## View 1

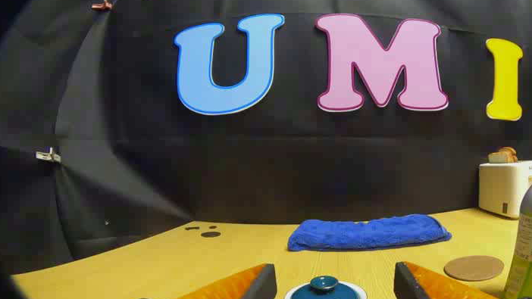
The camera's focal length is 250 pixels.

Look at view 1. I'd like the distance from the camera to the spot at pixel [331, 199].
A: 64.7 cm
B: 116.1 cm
A
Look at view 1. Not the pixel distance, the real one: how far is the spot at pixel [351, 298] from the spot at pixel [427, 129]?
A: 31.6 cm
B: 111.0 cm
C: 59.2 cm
C
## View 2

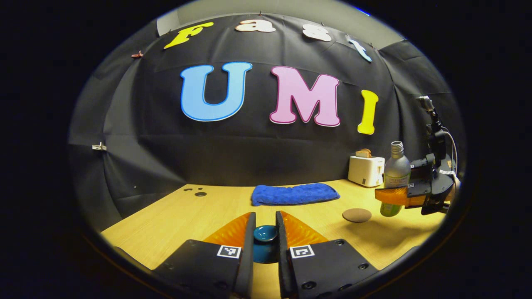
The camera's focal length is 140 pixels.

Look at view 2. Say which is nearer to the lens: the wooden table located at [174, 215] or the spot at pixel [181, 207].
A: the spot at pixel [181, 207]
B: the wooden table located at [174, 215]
B
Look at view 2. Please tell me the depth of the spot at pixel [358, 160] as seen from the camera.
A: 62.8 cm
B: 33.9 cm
A
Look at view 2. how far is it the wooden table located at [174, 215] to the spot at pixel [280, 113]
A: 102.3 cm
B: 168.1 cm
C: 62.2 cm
C
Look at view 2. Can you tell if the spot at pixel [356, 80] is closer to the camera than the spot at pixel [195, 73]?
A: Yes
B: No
B
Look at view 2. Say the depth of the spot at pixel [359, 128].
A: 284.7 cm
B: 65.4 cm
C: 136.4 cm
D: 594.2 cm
B
